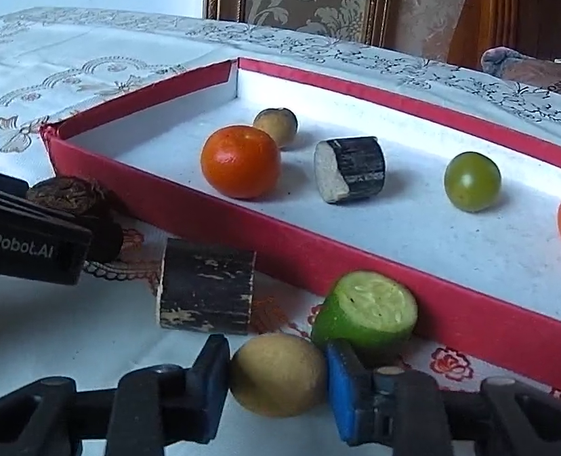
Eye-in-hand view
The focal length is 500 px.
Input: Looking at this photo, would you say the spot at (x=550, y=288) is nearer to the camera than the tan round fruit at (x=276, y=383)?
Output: No
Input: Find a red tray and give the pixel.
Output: (x=429, y=319)
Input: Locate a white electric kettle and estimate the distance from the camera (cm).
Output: I'd need a view that shows the white electric kettle, and this one doesn't.
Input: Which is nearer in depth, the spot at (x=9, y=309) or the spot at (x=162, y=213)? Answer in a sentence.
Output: Measured from the camera, the closer of the spot at (x=9, y=309) and the spot at (x=162, y=213) is the spot at (x=9, y=309).
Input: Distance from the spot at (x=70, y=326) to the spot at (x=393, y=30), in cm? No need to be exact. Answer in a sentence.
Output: The real-world distance between the spot at (x=393, y=30) and the spot at (x=70, y=326) is approximately 114 centimetres.
